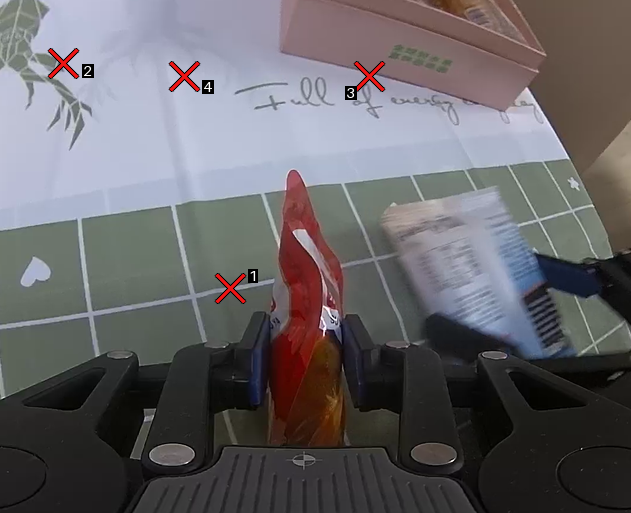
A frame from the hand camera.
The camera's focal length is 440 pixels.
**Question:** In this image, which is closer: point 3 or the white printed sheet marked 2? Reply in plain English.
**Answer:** Of point 3 and the white printed sheet marked 2, nearest the camera position is the white printed sheet marked 2.

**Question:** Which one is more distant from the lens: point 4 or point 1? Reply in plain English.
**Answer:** When point 4 and point 1 are compared by camera distance, the farther is point 4.

